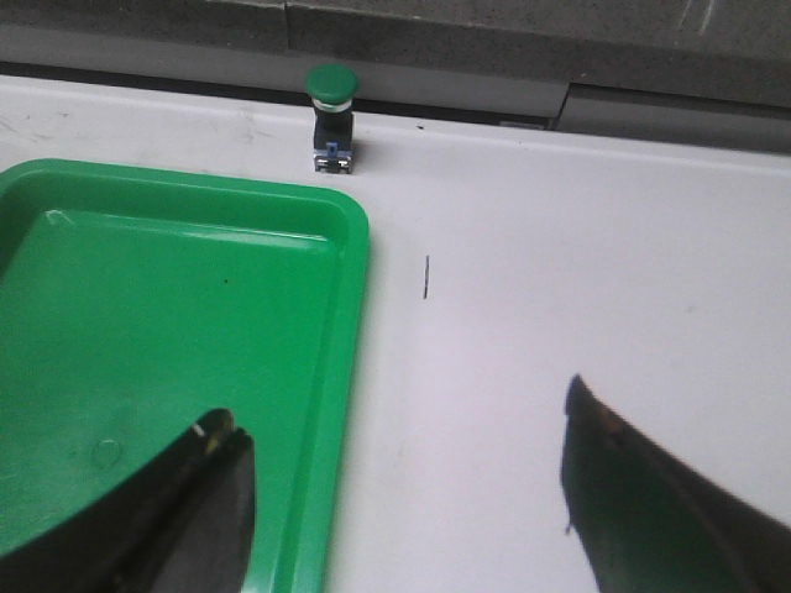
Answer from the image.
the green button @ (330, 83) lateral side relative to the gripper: Left.
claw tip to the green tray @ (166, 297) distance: 33 cm.
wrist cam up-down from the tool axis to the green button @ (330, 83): Up by 5 cm.
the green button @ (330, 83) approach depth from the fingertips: 36 cm.
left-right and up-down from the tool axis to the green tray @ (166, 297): Left by 16 cm; down by 8 cm.
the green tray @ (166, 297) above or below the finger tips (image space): Above.
